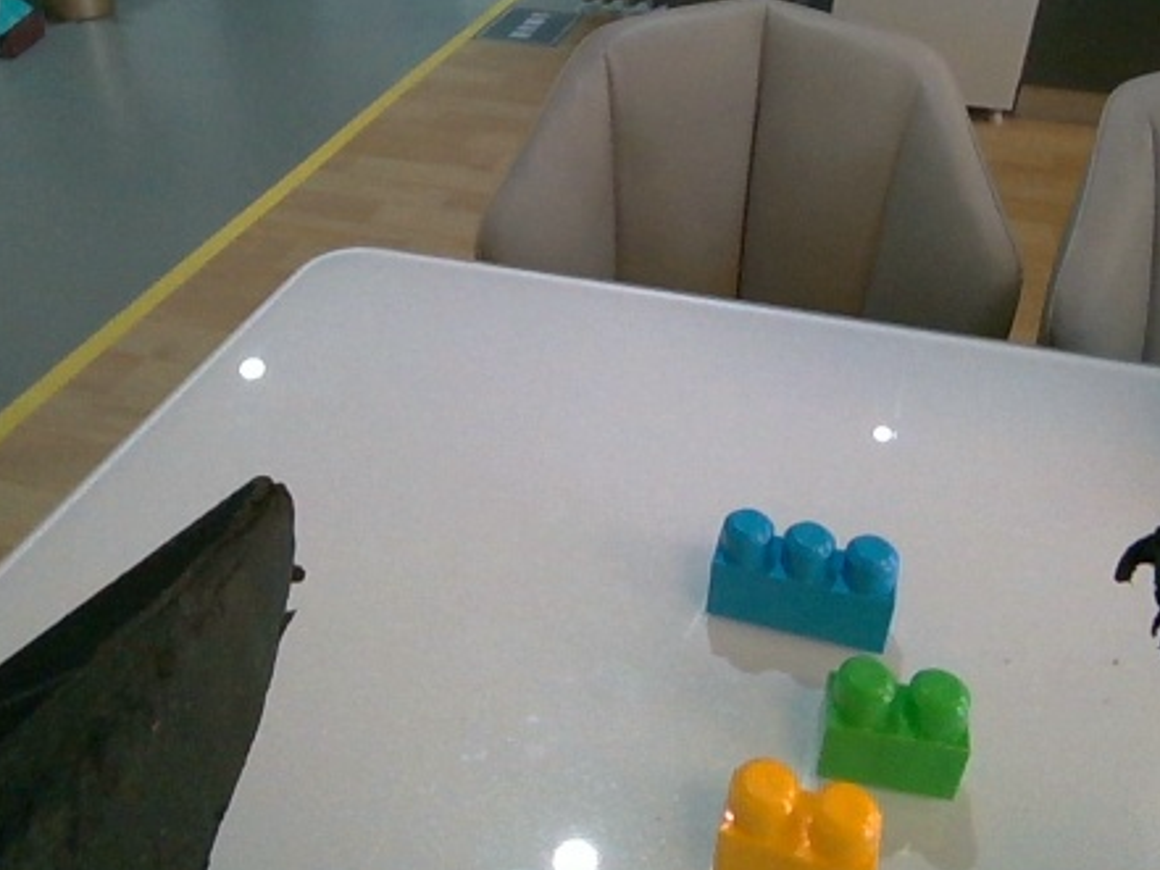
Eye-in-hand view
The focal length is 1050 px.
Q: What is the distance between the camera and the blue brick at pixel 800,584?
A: 53.5 centimeters
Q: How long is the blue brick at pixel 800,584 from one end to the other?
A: 9.2 centimeters
